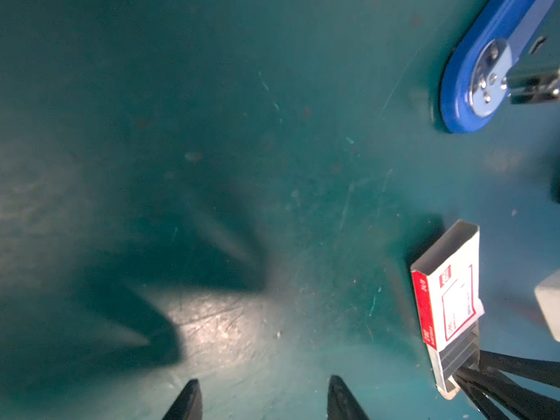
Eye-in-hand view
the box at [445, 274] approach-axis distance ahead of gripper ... 5.0 centimeters
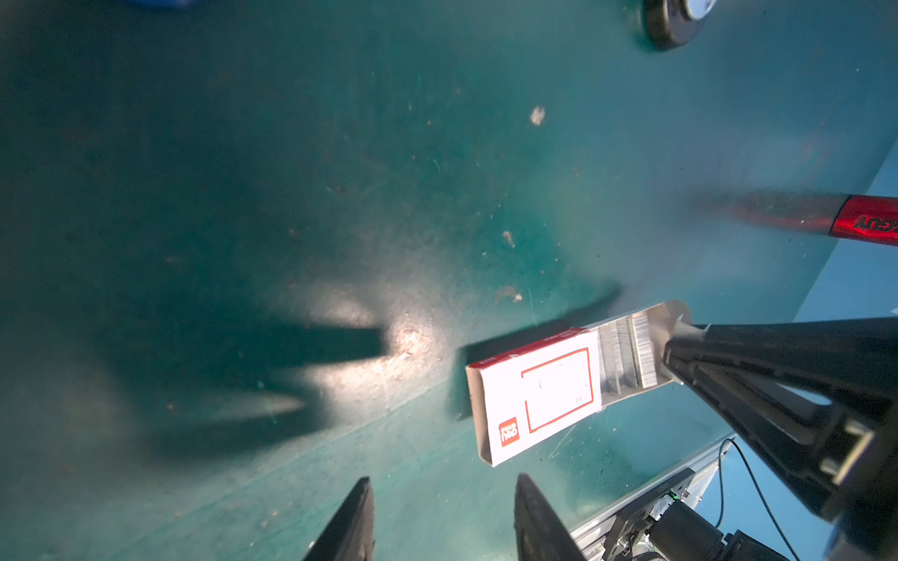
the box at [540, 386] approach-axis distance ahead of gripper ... 5.0 centimeters
